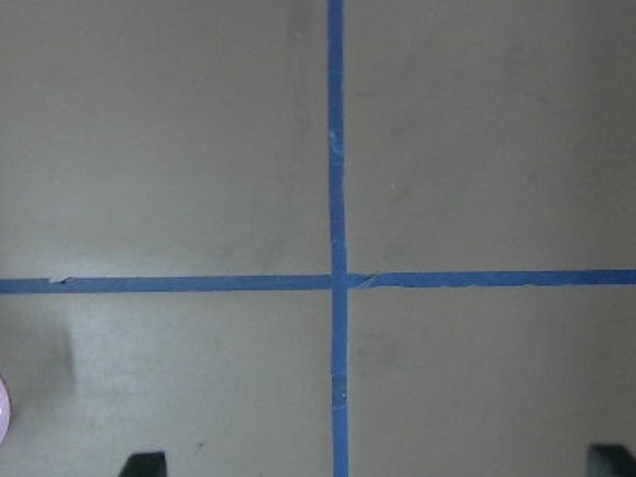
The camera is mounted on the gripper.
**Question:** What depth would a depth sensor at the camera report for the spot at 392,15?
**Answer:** Close to 16.8in.

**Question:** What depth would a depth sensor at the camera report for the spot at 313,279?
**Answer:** Close to 17.8in.

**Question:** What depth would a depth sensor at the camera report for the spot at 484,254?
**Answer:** Close to 17.5in.

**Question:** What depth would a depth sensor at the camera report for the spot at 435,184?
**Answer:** Close to 17.3in.

